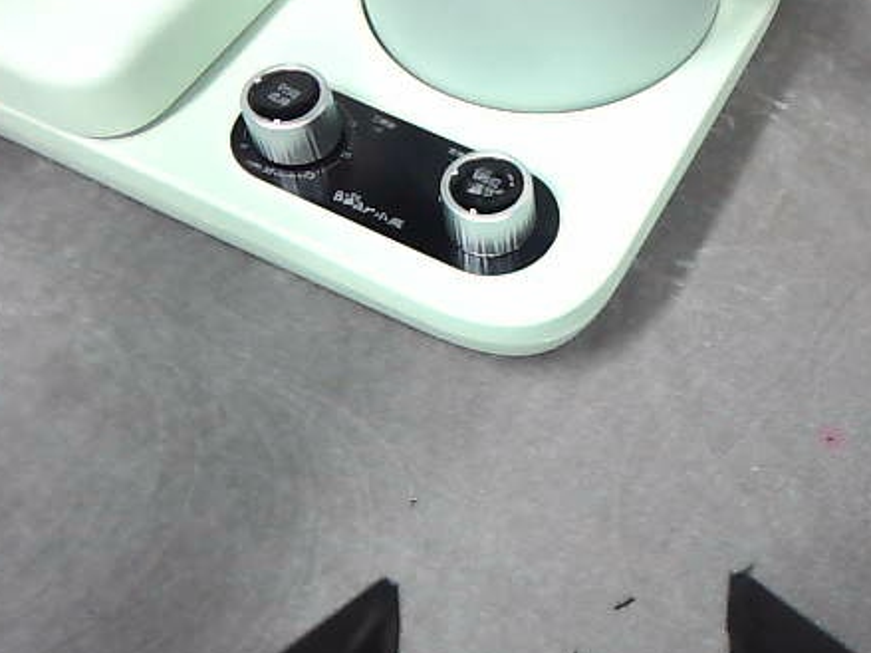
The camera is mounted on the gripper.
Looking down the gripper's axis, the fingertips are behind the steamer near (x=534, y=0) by 23.4 cm.
